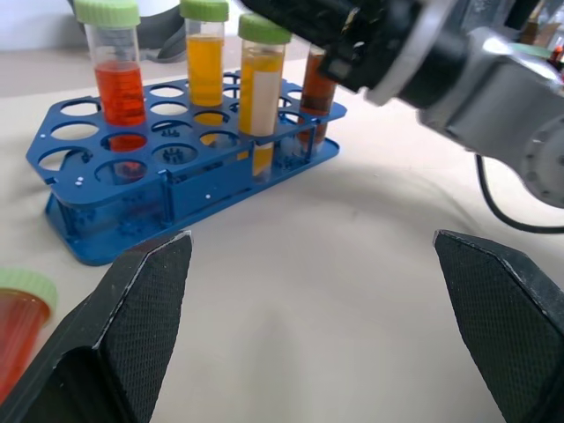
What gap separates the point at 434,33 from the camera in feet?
0.570

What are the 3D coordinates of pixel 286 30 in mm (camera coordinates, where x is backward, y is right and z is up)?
(-181, 3, 95)

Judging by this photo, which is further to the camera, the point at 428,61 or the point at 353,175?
the point at 353,175

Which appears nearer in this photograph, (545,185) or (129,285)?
(129,285)

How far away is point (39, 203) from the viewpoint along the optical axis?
0.773 feet

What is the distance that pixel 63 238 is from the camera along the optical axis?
209 mm

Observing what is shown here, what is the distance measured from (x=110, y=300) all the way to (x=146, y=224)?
0.169m

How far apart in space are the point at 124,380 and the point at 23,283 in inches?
4.56

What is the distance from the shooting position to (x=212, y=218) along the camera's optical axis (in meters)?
0.247

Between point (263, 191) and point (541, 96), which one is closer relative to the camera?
point (541, 96)

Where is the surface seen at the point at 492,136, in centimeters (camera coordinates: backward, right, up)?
(-19.9, 12.1, 4.4)

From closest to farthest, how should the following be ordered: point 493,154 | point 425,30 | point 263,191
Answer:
point 425,30, point 493,154, point 263,191

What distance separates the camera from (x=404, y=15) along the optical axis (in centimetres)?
16.9

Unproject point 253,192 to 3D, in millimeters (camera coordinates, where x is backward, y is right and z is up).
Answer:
(-270, -21, 15)

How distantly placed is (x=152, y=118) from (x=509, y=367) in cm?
25.4

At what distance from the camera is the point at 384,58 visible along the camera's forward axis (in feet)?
0.586

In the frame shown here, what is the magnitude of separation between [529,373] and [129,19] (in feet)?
0.804

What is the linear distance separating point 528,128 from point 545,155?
0.018 meters

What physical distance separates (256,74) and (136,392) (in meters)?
0.207

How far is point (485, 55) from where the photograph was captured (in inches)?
7.21

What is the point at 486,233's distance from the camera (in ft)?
0.848

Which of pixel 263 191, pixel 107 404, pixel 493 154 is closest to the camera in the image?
pixel 107 404

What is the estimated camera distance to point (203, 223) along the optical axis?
241 millimetres
